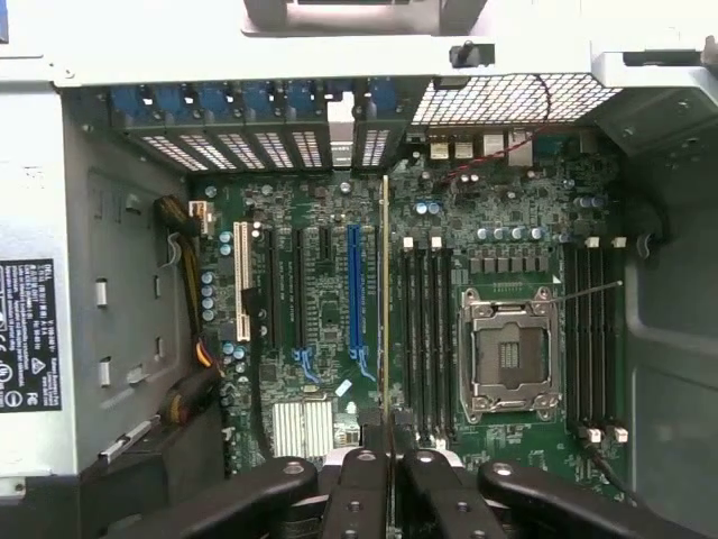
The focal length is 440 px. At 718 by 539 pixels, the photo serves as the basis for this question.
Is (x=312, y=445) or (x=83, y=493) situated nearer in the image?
(x=83, y=493)

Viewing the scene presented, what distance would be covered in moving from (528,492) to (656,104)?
24.1 cm

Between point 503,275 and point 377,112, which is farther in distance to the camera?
point 503,275

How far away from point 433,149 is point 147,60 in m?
0.200

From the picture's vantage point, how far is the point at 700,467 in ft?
0.906

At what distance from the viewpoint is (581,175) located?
0.342 metres

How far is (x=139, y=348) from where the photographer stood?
252mm

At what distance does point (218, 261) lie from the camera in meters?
0.331

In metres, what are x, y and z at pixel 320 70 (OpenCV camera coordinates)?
(-0.016, -0.086, 0.184)

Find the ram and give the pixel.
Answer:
[385,291]

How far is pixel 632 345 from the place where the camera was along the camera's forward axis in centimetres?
33.8

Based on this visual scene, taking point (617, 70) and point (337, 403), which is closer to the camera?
point (617, 70)

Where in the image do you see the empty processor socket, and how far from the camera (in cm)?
[512,353], 33.9 cm

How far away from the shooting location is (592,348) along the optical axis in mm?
340

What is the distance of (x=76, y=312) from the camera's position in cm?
19.3

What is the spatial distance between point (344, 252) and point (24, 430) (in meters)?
0.218

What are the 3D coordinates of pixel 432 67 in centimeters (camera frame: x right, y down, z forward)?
(3.2, -8.8, 18.6)

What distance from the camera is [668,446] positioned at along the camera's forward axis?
30.4 cm

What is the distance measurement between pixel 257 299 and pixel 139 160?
0.120 meters

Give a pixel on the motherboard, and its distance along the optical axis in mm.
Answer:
(314, 337), 338 mm
